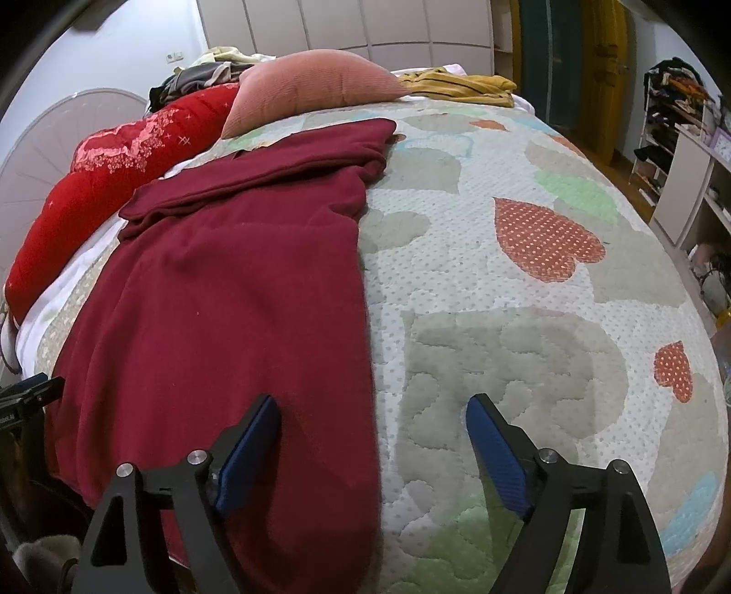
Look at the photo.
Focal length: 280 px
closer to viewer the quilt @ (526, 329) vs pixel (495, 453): pixel (495, 453)
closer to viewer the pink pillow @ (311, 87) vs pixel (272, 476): pixel (272, 476)
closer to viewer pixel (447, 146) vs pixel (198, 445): pixel (198, 445)
